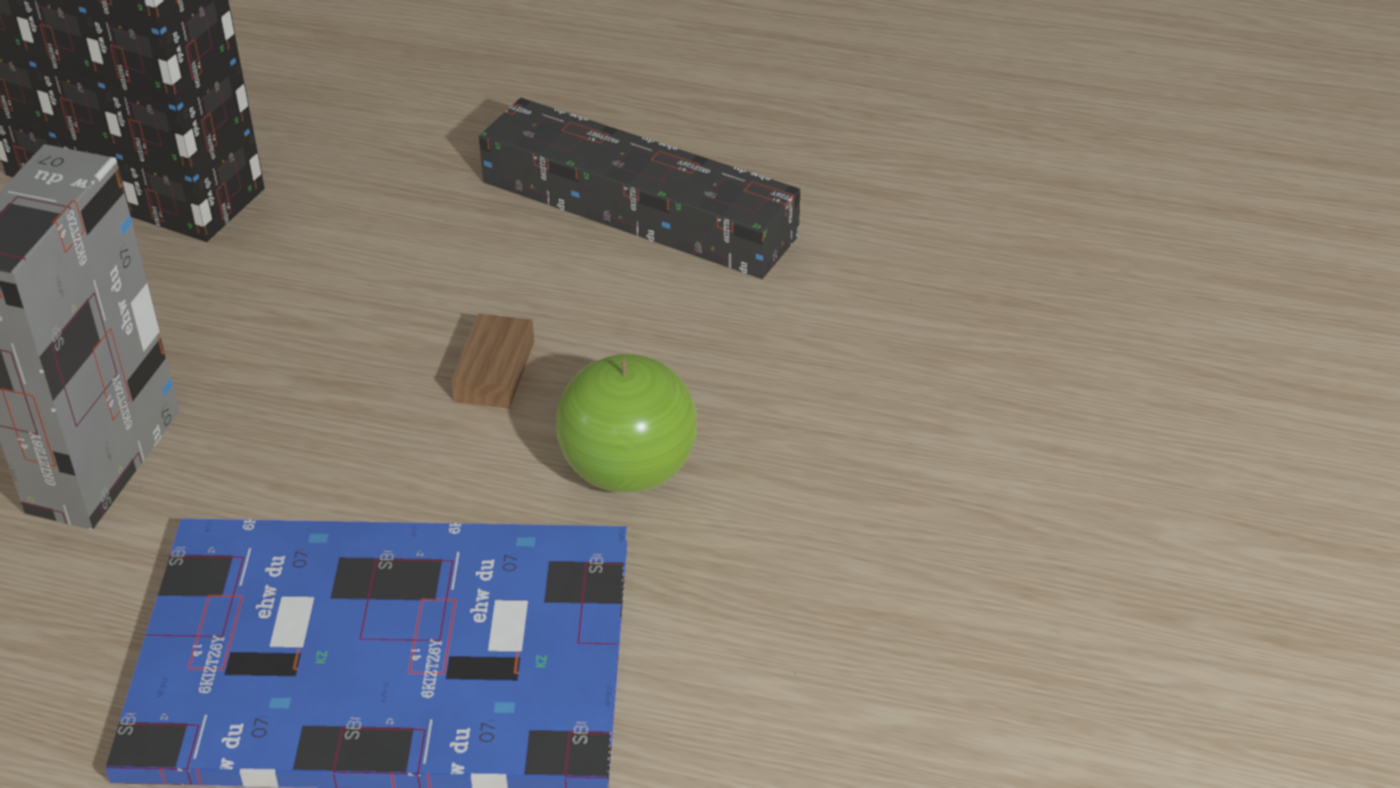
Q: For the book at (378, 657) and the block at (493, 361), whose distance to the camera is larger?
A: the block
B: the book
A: A
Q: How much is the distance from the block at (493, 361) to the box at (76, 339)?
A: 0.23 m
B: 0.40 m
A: A
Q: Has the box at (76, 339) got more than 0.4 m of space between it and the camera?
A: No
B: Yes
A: B
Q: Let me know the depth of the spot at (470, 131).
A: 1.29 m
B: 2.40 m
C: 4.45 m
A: A
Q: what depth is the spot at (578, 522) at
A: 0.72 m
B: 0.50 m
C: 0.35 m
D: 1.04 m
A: D
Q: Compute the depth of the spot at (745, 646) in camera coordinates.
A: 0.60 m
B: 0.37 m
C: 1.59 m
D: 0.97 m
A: D
